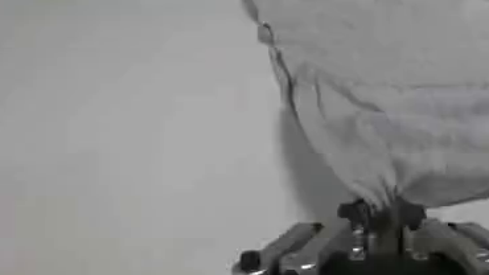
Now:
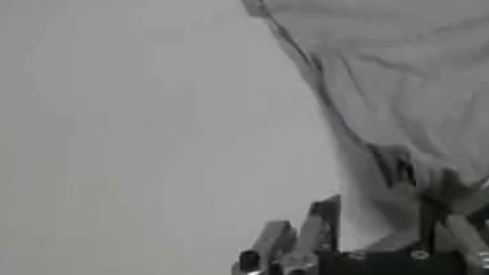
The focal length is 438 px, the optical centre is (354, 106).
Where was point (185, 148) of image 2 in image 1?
out of view
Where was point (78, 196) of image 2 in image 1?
out of view
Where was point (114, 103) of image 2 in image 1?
out of view
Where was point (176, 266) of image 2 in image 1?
out of view
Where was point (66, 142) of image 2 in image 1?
out of view
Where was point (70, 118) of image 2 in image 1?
out of view
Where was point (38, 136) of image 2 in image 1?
out of view
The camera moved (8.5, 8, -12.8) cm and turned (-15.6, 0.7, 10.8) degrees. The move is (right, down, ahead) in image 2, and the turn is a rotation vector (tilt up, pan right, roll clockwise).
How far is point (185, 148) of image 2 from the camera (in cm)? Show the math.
Match in image 1: out of view, so can't triangulate
Depth by eye ≈ 28.1 cm
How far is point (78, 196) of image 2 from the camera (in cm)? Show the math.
Match in image 1: out of view, so can't triangulate
Depth by eye ≈ 26.1 cm
